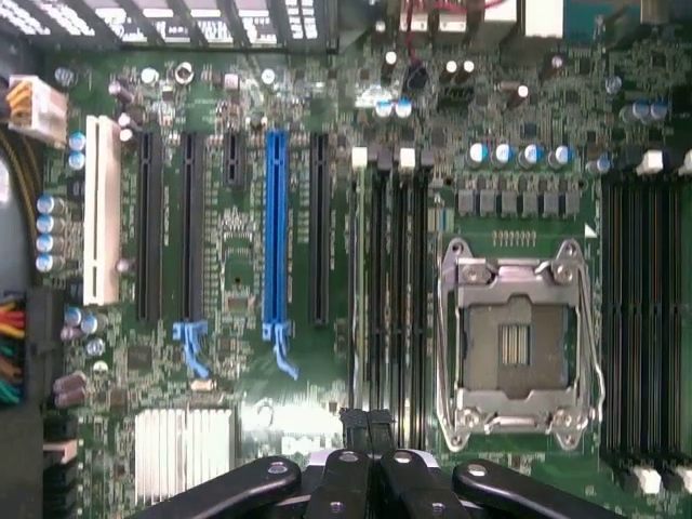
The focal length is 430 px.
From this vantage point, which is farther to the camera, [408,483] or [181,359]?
[181,359]

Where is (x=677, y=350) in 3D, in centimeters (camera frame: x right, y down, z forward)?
(16.4, 4.3, 20.8)

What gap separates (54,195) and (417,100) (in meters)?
0.184

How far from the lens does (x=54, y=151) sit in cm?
20.6

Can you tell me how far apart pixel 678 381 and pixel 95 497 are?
291mm

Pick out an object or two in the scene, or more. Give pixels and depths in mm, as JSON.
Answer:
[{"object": "socket", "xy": [517, 342], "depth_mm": 206}]

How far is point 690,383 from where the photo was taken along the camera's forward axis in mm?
208

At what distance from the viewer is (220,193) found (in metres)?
0.208

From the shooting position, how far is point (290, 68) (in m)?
0.209

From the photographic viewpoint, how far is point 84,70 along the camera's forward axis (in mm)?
207

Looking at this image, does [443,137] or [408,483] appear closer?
[408,483]

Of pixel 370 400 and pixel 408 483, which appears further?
pixel 370 400

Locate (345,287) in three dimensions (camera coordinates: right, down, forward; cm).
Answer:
(0.0, 1.1, 20.7)

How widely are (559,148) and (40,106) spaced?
238 mm

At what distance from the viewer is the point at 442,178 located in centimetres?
20.9

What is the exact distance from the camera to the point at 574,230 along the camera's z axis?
0.210 meters

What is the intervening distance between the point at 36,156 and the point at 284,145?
0.393ft

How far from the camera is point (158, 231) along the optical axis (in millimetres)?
204
